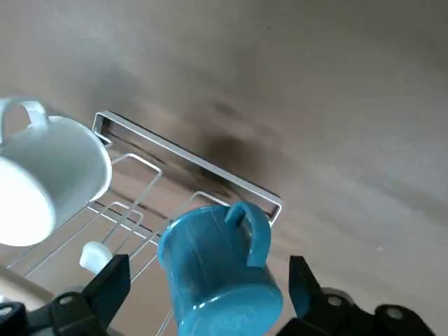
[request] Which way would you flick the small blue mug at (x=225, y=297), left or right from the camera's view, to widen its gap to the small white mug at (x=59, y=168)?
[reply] right
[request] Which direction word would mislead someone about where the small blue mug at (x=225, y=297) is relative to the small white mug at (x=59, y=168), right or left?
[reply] left
